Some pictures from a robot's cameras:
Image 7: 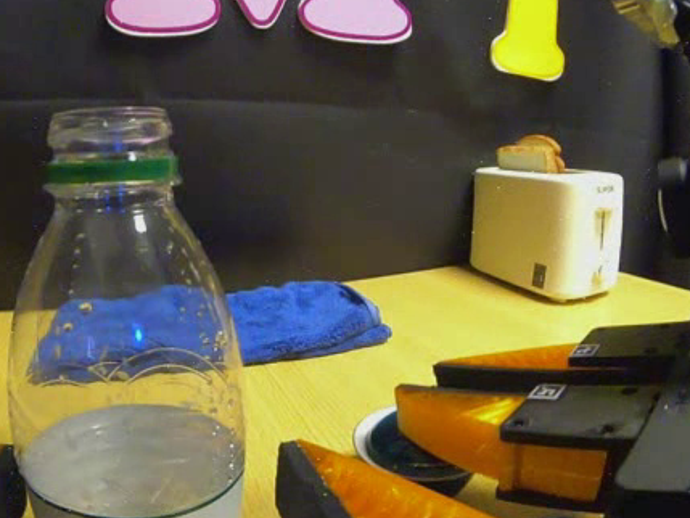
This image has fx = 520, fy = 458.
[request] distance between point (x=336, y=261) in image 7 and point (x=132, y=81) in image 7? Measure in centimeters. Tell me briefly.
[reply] Around 34.7 cm.
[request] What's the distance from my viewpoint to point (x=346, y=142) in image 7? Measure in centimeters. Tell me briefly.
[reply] 59.7 cm or so.
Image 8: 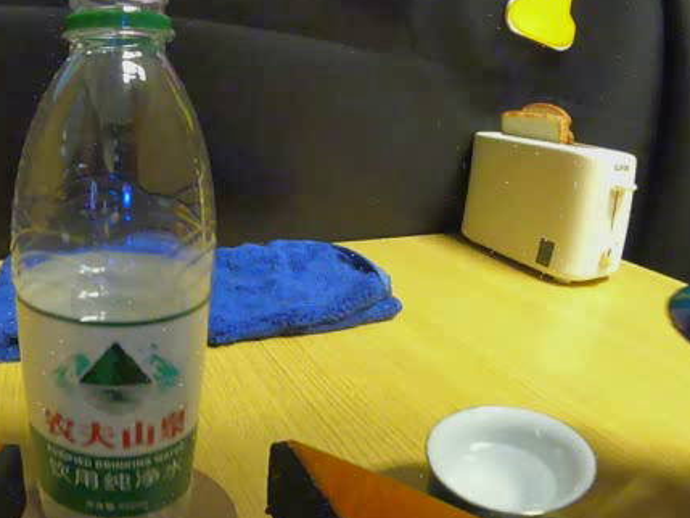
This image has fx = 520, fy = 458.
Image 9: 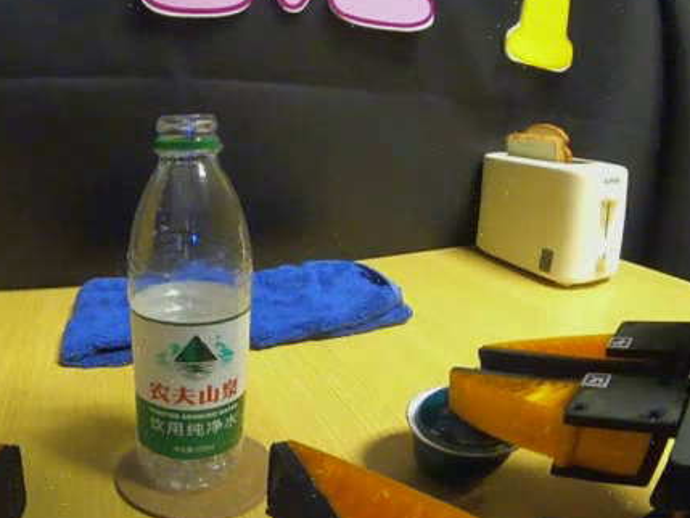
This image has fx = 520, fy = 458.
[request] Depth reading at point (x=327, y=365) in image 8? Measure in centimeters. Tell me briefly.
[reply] 34.9 cm, roughly.
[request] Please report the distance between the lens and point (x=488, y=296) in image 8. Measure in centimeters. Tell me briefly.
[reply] Maybe 51.9 cm.
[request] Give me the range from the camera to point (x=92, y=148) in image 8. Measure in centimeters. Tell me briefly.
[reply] Close to 11.2 cm.
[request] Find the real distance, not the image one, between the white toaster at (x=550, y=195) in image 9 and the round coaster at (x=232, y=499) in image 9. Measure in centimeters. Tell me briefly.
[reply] Just about 56.5 cm.
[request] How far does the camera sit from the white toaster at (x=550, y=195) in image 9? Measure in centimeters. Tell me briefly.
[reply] It's about 64.9 cm away.
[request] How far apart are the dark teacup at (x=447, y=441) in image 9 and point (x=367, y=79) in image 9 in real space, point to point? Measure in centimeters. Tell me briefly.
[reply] It comes to 45.5 cm.
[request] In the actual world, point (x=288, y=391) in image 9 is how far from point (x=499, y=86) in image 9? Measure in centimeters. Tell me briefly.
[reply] I'd say 55.3 cm.
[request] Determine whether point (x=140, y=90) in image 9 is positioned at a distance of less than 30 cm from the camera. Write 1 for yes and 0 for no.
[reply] 0
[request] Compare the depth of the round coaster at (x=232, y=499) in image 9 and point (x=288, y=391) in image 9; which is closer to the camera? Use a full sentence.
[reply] It looks like the round coaster at (x=232, y=499) in image 9 is nearer.
